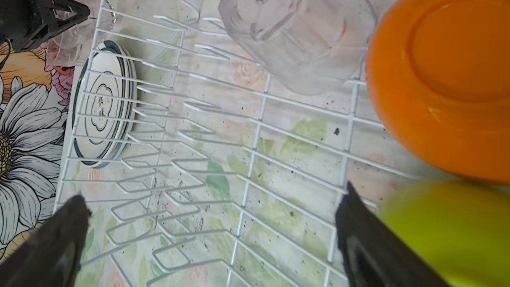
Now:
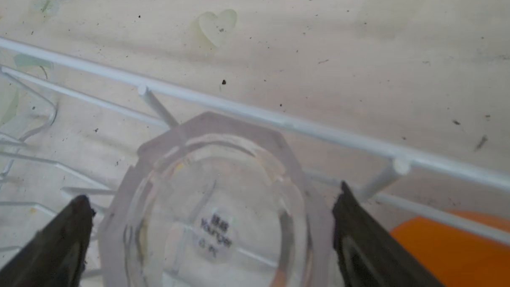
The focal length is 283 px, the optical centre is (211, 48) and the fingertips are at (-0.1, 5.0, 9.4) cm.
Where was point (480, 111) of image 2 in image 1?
out of view
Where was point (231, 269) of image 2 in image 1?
[272, 3]
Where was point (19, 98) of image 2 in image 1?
[179, 14]
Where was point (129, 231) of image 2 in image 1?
[231, 7]
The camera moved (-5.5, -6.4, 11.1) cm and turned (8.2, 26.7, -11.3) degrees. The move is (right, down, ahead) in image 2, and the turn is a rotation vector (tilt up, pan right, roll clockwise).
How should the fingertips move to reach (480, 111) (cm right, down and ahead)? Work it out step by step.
Match in image 1: out of view, so can't triangulate
Estimated depth ~ 16.9 cm
Right of the camera ~ 16.2 cm
Down from the camera ~ 3.5 cm
From the fingertips = (right, down, depth) - fingertips = (16.2, 3.5, 16.9) - (-0.1, 5.0, 9.4) = (16.3, -1.5, 7.5) cm
Would the fingertips close on that exact spot? no
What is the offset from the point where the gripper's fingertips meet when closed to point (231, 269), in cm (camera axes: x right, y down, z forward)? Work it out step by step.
Match in image 1: (272, 3)
Lens distortion: small, but non-square pixels can throw off triangulation
Estimated depth ~ 8.9 cm
Right of the camera ~ 0.6 cm
Down from the camera ~ 6.5 cm
From the fingertips = (right, down, depth) - fingertips = (0.6, 6.5, 8.9) - (-0.1, 5.0, 9.4) = (0.7, 1.5, -0.5) cm
Would the fingertips close on that exact spot? maybe
